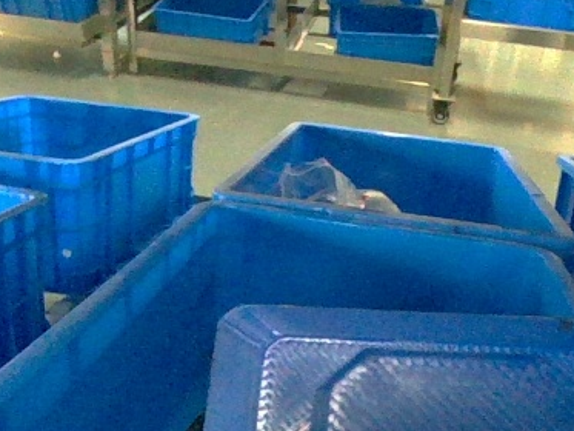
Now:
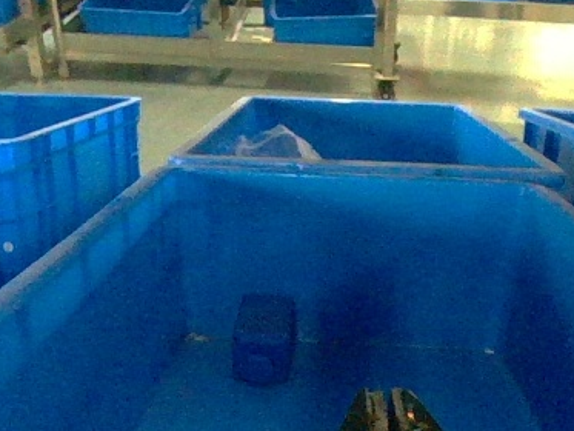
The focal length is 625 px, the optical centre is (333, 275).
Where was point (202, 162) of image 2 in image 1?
[242, 200]
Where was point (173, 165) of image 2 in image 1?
[216, 200]
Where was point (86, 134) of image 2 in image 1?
[146, 151]
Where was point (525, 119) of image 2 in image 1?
[562, 167]
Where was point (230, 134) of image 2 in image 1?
[275, 161]
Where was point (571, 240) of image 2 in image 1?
[562, 313]
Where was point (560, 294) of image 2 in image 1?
hidden
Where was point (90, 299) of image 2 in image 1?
[130, 328]
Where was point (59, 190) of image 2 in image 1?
[116, 203]
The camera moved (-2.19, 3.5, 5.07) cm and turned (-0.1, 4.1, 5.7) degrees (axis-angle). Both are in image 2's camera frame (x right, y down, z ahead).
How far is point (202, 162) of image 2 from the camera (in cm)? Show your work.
Match in image 1: (242, 200)
Lens distortion: small
Corrected for the turn = (242, 200) rotated by (0.1, -4.1, -5.7) degrees = (189, 210)
Shift in y = 210 − 162 = 48 px
Pixels from centre = 210 − 275 = -65 px
Depth = (focal length × move down − pixels from centre × move ahead) ÷ shift = (625 × 3.5 − (-65) × 5.07) ÷ 48 = (2187.5 − (-329.55)) ÷ 48 = 2517.05 ÷ 48 = 52.4 cm
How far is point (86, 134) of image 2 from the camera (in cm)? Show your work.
Match in image 1: (146, 151)
Lens distortion: small
Corrected for the turn = (146, 151) rotated by (0.1, -4.1, -5.7) degrees = (84, 169)
Shift in y = 169 − 134 = 35 px
Pixels from centre = 169 − 275 = -106 px
Depth = (focal length × move down − pixels from centre × move ahead) ÷ shift = (625 × 3.5 − (-106) × 5.07) ÷ 35 = (2187.5 − (-537.42)) ÷ 35 = 2724.92 ÷ 35 = 77.9 cm
